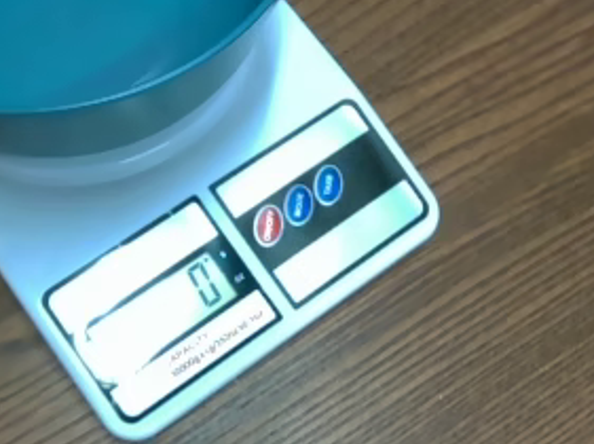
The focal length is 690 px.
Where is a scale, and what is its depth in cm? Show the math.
Position in the image: (178, 244)
Endpoints: (11, 287), (334, 63)
Apparent span = sqrt((334 - 11)**2 + (287 - 63)**2) = 393 px
True span ~ 15.0 cm
Distance from the camera = focal length * true span / apparent span = 690 * 15.0 / 393 = 26.3 cm
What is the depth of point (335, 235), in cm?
25.8
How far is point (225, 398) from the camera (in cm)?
25.8
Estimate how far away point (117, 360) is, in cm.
24.1
